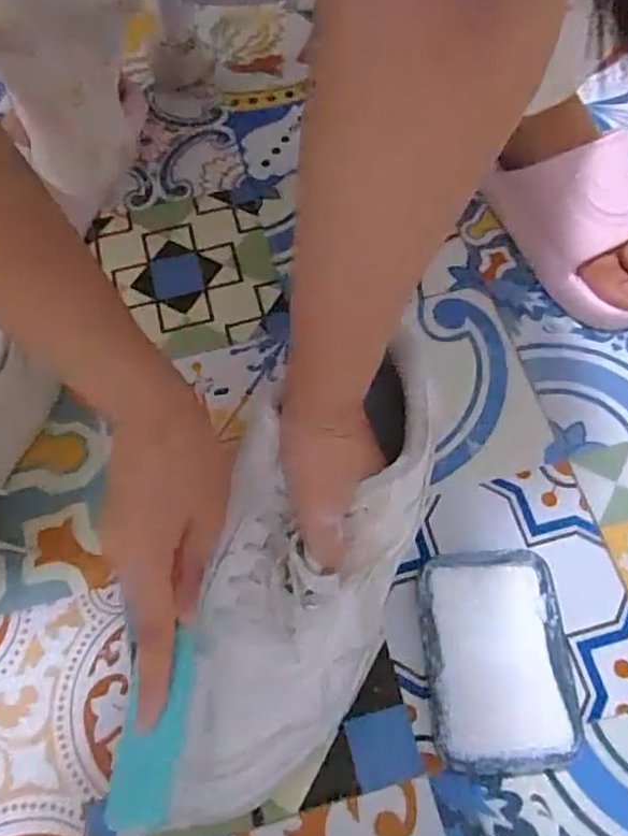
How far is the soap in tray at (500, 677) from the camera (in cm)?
40.3
